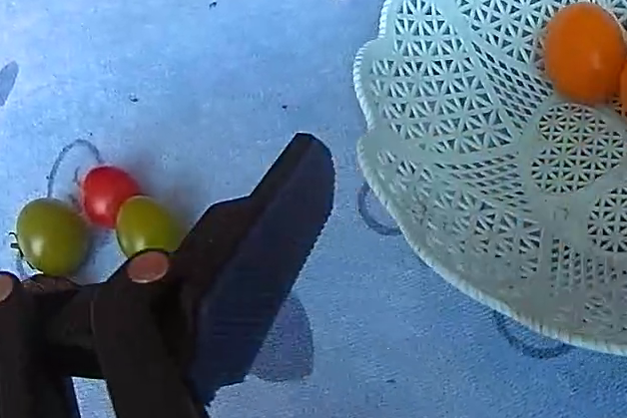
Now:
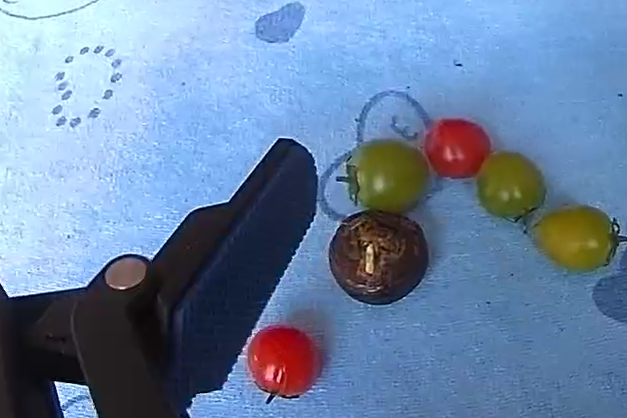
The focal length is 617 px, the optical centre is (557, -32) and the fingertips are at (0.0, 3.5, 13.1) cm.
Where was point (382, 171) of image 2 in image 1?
[40, 231]
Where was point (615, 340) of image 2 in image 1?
[257, 401]
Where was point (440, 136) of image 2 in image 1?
[86, 186]
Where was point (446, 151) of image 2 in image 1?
[96, 201]
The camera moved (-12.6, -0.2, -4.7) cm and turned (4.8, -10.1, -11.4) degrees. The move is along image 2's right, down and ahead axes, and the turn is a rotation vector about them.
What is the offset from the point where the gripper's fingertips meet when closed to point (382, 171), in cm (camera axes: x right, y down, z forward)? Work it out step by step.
In image 1: (40, 231)
Lens distortion: too large to triangulate
Depth by eye ≈ 23.5 cm
Right of the camera ≈ -7.1 cm
Down from the camera ≈ 8.3 cm
Offset = (right, down, depth) - fingertips = (-7.1, 8.3, 23.5) - (0.0, 3.5, 13.1) = (-7.1, 4.8, 10.4) cm
If I closed now, would that point be between the fingertips? no
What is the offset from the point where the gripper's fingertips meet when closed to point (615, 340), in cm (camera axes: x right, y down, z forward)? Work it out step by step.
In image 1: (257, 401)
Lens distortion: too large to triangulate
Depth by eye ≈ 20.6 cm
Right of the camera ≈ 2.2 cm
Down from the camera ≈ 14.4 cm
Offset = (right, down, depth) - fingertips = (2.2, 14.4, 20.6) - (0.0, 3.5, 13.1) = (2.2, 10.9, 7.5) cm
If I closed now, would that point be between the fingertips? no
